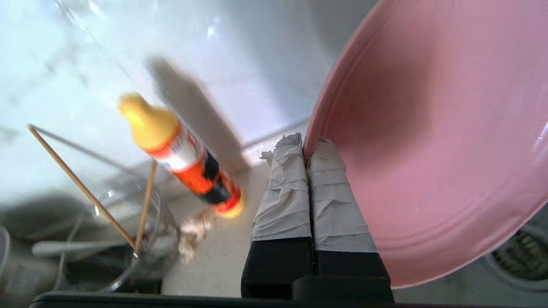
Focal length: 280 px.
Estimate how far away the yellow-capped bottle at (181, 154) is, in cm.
34.0
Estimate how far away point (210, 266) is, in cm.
42.9
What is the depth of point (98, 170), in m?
0.453
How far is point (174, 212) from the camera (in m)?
0.490
